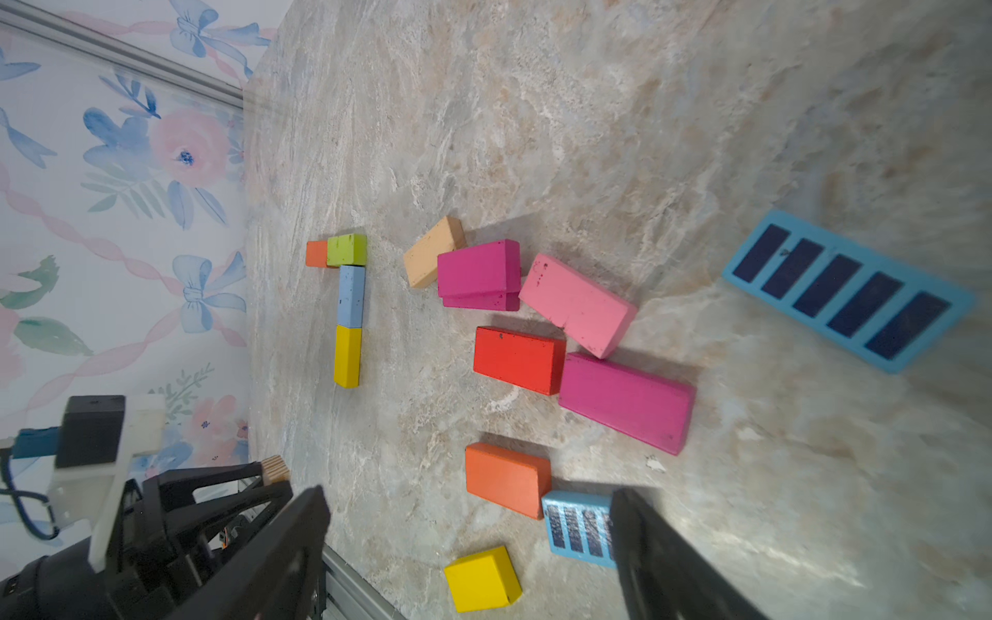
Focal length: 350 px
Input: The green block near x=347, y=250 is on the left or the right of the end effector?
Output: left
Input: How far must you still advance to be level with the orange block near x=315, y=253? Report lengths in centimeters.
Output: 34.0 centimeters
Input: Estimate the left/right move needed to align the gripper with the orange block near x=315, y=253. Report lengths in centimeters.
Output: 19.4 centimeters left
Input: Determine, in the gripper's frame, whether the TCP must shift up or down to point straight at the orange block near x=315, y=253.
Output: down
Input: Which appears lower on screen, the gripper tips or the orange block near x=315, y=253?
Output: the gripper tips
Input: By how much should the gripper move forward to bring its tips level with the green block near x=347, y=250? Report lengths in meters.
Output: 0.289 meters
